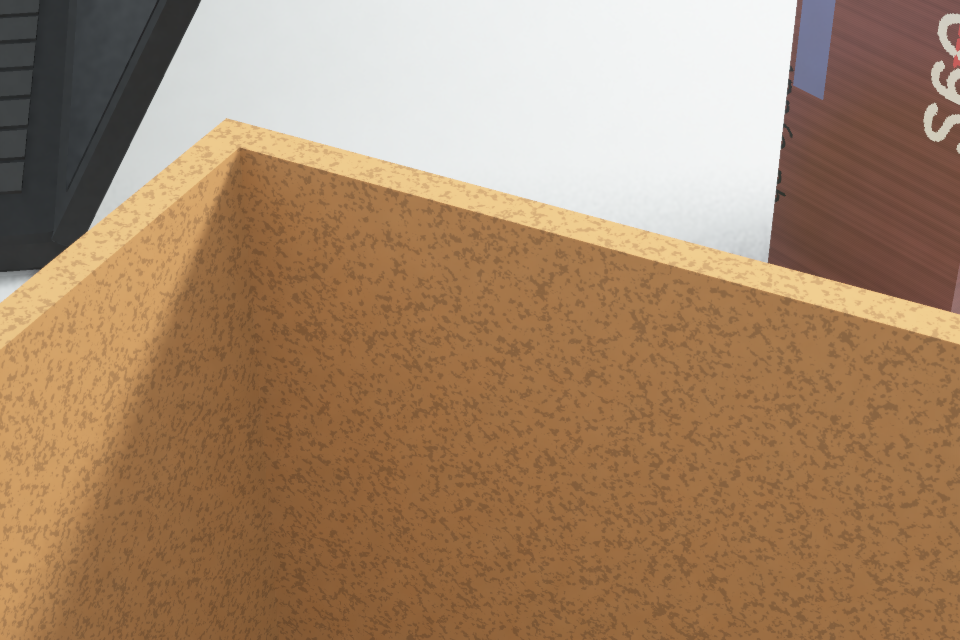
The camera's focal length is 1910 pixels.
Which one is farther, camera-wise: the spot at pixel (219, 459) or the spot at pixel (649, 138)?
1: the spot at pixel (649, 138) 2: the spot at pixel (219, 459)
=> 1
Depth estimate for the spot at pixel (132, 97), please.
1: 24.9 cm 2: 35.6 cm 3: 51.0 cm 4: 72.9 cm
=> 3
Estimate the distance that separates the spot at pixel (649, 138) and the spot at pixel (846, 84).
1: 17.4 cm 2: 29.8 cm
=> 1
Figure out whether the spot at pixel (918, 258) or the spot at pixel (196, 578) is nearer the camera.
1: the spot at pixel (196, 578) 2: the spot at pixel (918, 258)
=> 1
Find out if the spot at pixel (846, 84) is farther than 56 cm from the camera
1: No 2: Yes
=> 1
